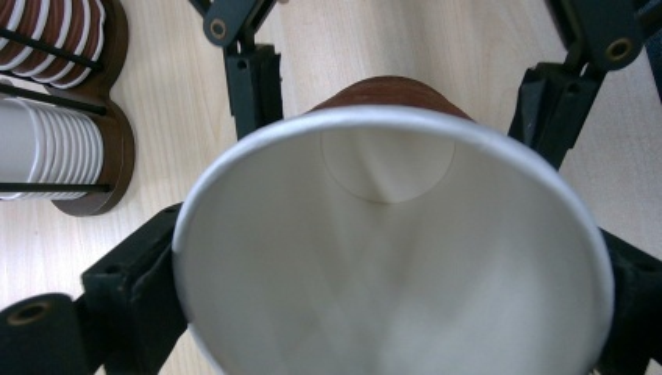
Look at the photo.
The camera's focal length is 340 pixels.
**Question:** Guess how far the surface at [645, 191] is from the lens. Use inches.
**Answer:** 6.6 in.

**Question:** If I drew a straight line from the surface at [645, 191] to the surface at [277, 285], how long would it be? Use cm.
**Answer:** 18.9 cm.

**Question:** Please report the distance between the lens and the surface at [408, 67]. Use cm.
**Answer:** 20.8 cm.

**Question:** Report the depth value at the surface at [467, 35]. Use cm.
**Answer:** 19.7 cm.

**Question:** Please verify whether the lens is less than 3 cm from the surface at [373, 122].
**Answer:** No.

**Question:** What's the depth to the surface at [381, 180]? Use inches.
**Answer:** 6.4 in.

